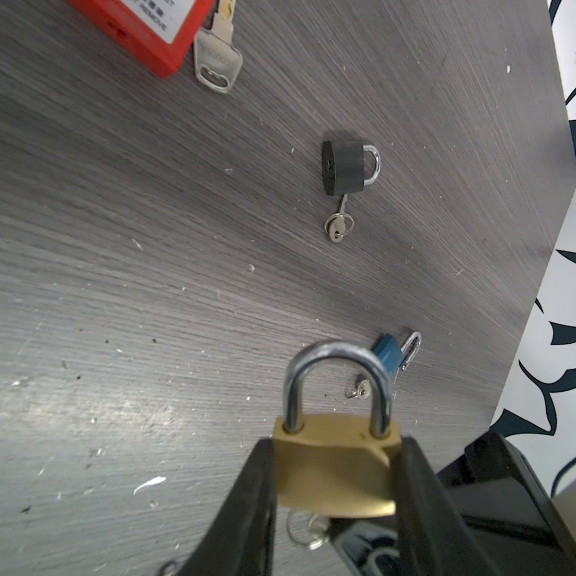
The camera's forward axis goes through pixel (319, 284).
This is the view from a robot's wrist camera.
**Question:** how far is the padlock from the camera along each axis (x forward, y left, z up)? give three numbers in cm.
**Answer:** [8.6, 0.0, -5.1]

